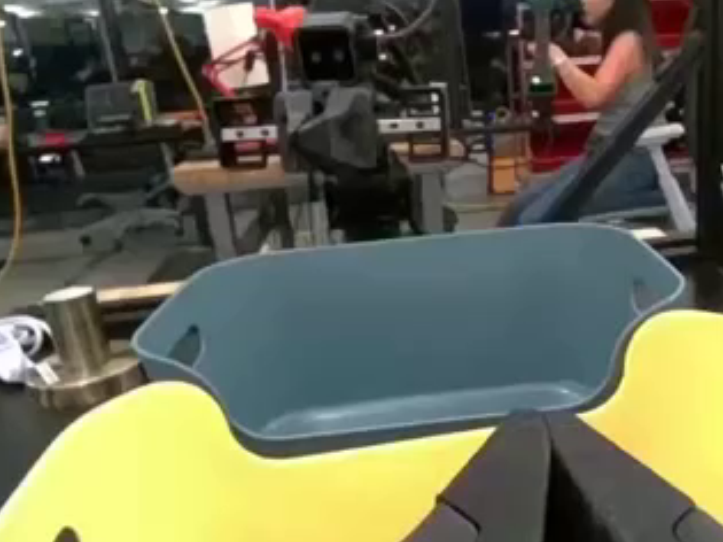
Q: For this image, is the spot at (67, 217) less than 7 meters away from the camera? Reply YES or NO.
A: YES
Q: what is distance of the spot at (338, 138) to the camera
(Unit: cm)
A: 56.4 centimeters
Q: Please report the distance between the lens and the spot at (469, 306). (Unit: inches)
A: 22.6 inches
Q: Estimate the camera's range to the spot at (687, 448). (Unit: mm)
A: 311 millimeters
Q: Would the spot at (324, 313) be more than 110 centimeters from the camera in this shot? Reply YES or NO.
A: NO
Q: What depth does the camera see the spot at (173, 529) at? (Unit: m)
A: 0.337 meters
